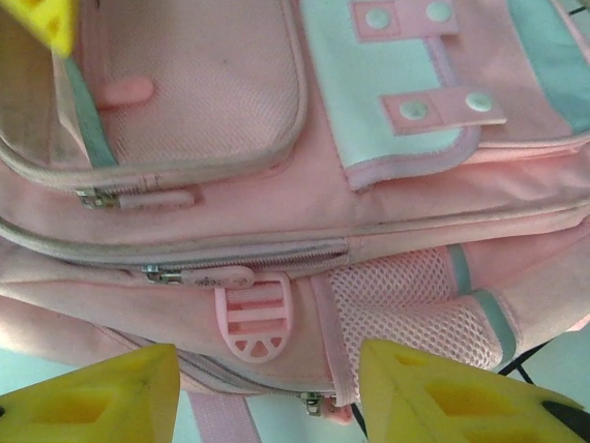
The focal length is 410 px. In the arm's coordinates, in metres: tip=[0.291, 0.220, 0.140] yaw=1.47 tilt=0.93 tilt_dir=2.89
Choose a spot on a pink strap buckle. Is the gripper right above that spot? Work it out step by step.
Pink strap buckle: at (255, 316)
Where the gripper would land: (225, 386)
Offset right in the picture ~ 0.010 m
Offset up in the picture ~ 0.026 m
Picture right, in the arm's axes = (cos(yaw), sin(yaw)) = (cos(1.47), sin(1.47)) = (0.101, 0.995)
Picture up, in the arm's axes = (-sin(yaw), cos(yaw)) = (-0.995, 0.101)
Move = offset right * picture right + offset up * picture up = 0.010 * (0.101, 0.995) + 0.026 * (-0.995, 0.101) = (-0.025, 0.013) m
New position = tip + move = (0.291, 0.220) + (-0.025, 0.013) = (0.266, 0.233) m
Length of the move = sqrt((-0.025)**2 + 0.013**2) = 0.028 m
Lined up (within 0.02 m)? 0.028 >= 0.02, so no
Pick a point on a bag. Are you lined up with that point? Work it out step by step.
Bag: at (335, 158)
Where the gripper would land: (225, 386)
Offset right in the picture ~ 0.043 m
Offset up in the picture ~ 0.091 m
Picture right, in the arm's axes = (cos(yaw), sin(yaw)) = (cos(1.47), sin(1.47)) = (0.101, 0.995)
Picture up, in the arm's axes = (-sin(yaw), cos(yaw)) = (-0.995, 0.101)
Move = offset right * picture right + offset up * picture up = 0.043 * (0.101, 0.995) + 0.091 * (-0.995, 0.101) = (-0.086, 0.052) m
New position = tip + move = (0.291, 0.220) + (-0.086, 0.052) = (0.205, 0.272) m
Length of the move = sqrt((-0.086)**2 + 0.052**2) = 0.100 m
Lined up (within 0.02 m)? 0.100 >= 0.02, so no
